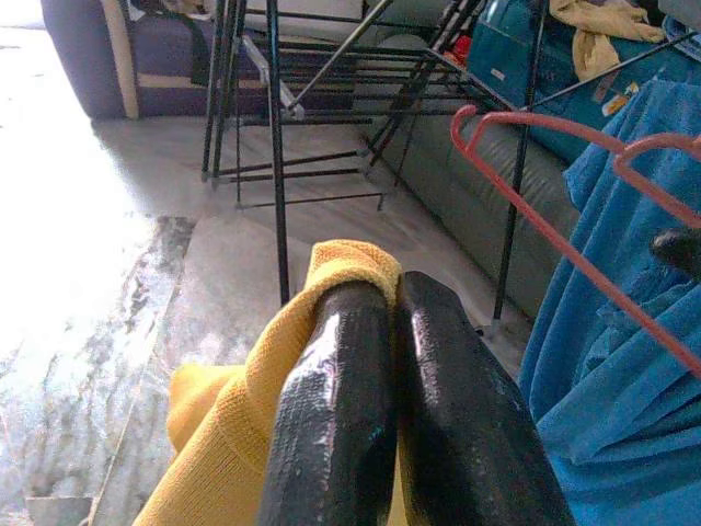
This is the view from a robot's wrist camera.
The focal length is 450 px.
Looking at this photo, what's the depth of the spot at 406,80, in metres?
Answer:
It's roughly 1.177 m from the lens.
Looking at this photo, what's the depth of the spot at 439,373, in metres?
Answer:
It's roughly 0.062 m from the lens.
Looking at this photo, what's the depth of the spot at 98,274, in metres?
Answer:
It's roughly 0.999 m from the lens.
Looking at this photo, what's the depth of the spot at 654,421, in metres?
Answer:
It's roughly 0.522 m from the lens.
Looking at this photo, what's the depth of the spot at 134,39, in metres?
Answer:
It's roughly 1.346 m from the lens.
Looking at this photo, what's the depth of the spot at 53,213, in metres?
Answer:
It's roughly 1.116 m from the lens.
